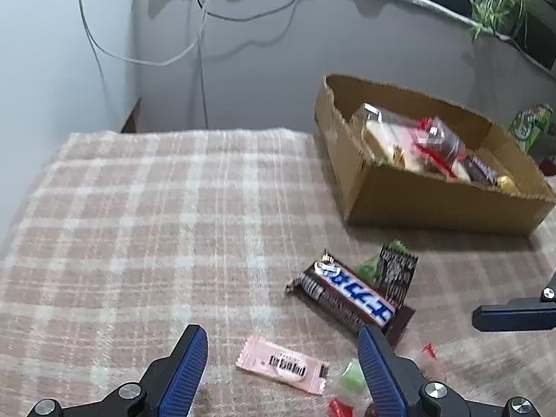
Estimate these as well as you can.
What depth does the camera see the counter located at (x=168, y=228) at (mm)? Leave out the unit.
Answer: 213
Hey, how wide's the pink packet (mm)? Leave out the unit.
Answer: 19
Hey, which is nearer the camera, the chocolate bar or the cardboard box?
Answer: chocolate bar
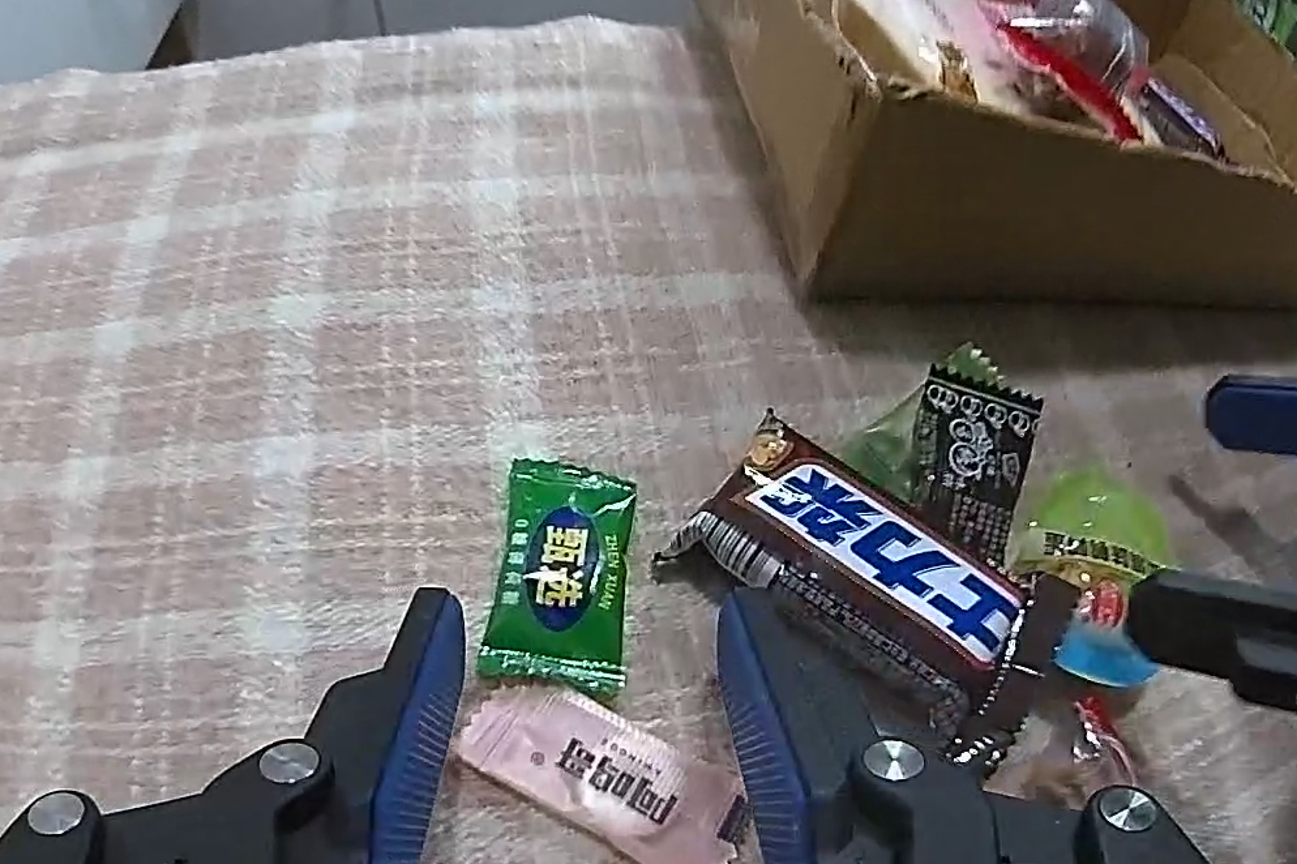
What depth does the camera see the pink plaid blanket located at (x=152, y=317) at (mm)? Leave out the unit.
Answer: 174
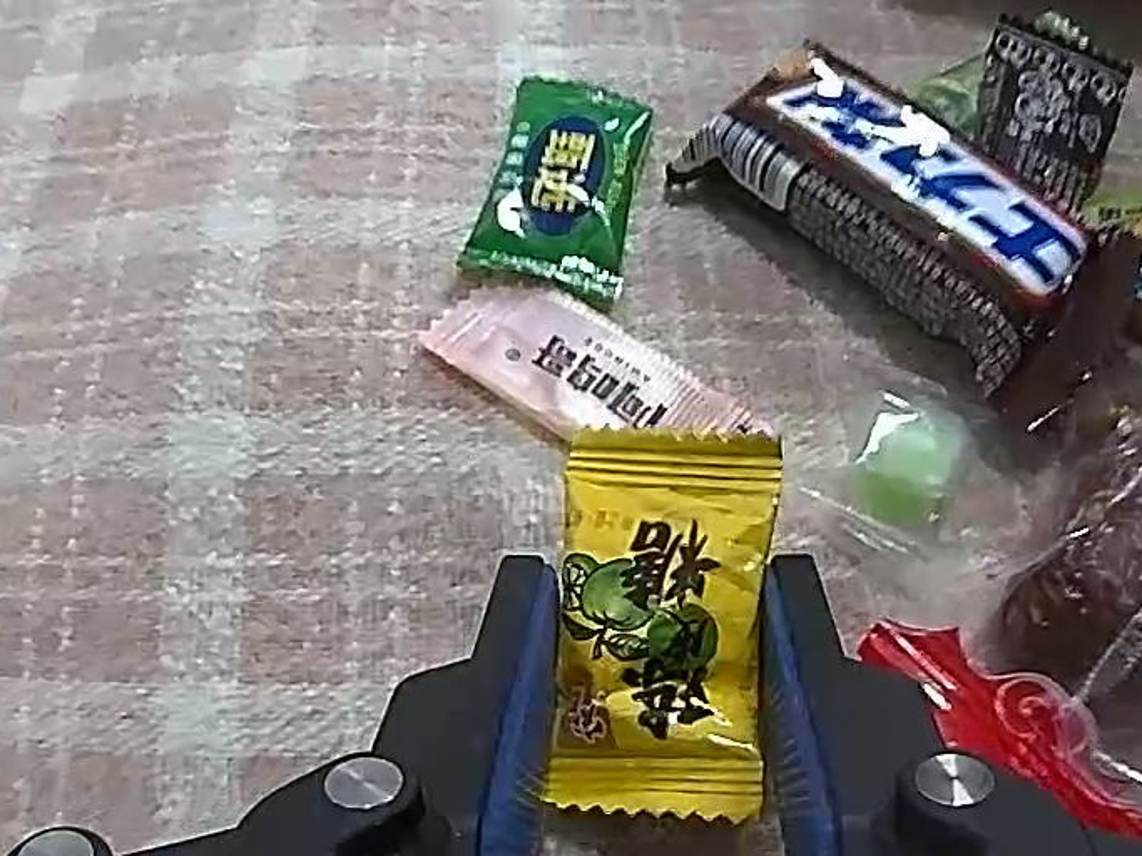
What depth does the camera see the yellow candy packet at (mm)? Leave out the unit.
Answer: 116
